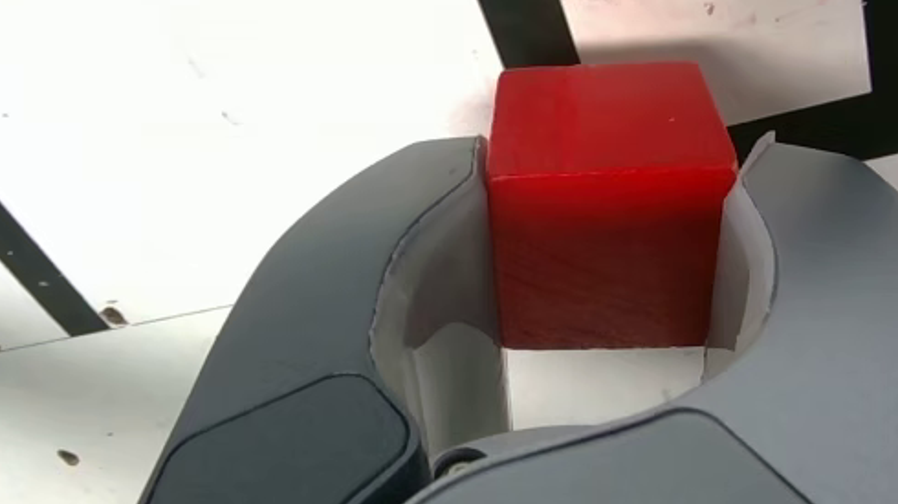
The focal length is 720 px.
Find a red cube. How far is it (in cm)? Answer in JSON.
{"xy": [613, 164], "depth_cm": 11.3}
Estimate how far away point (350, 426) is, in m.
0.071
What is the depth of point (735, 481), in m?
0.058
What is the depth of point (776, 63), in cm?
16.3
